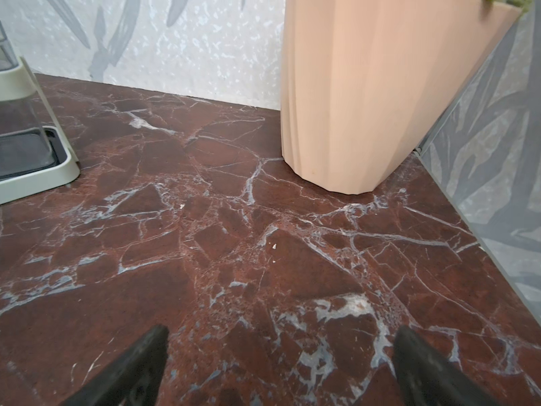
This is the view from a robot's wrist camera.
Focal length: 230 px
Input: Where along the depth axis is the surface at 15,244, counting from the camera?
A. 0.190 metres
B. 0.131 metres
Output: A.
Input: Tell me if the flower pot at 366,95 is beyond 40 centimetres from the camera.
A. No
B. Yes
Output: A.
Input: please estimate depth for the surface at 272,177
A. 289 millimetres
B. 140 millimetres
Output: A.
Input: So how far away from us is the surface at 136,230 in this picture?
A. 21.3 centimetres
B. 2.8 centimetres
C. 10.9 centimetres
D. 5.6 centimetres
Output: A.
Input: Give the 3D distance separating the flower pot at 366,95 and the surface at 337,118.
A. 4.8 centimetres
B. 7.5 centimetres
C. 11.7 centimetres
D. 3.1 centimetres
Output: D.
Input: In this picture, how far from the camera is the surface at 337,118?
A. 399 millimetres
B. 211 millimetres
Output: B.
